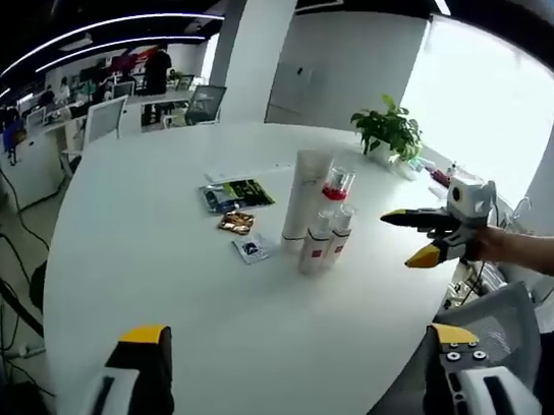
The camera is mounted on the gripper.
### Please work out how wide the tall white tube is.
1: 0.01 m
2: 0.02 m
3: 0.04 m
3

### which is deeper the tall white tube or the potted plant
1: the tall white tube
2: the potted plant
2

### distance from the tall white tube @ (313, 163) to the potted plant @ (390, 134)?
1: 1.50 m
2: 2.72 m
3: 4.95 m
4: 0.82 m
4

